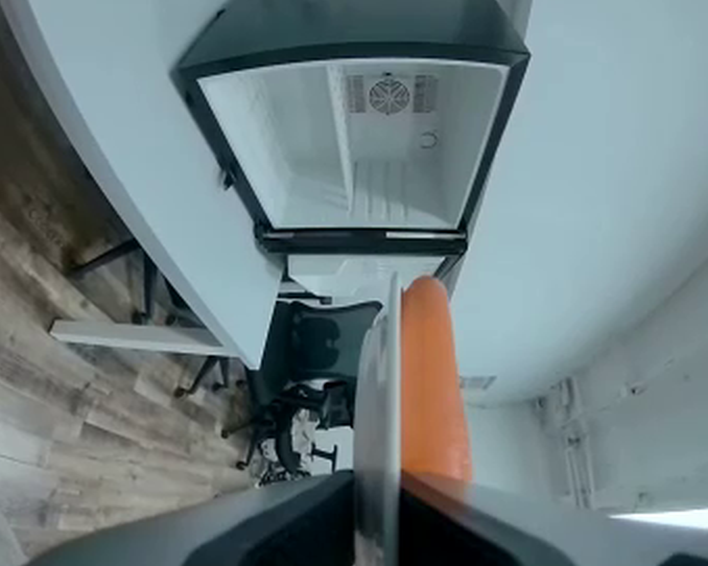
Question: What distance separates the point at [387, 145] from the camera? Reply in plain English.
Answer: Along the camera's viewing axis, the point at [387, 145] is 74.5 cm out.

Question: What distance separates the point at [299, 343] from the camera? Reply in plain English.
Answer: Along the camera's viewing axis, the point at [299, 343] is 183.9 cm out.

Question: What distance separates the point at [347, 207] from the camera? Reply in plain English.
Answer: Along the camera's viewing axis, the point at [347, 207] is 71.9 cm out.

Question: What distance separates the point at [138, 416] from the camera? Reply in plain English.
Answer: Along the camera's viewing axis, the point at [138, 416] is 123.3 cm out.

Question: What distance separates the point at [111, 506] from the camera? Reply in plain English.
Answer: Along the camera's viewing axis, the point at [111, 506] is 96.8 cm out.

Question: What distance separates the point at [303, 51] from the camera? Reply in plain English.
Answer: Along the camera's viewing axis, the point at [303, 51] is 36.5 cm out.

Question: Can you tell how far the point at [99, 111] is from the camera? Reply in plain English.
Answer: Seen from the camera, the point at [99, 111] lies at a depth of 28.6 cm.

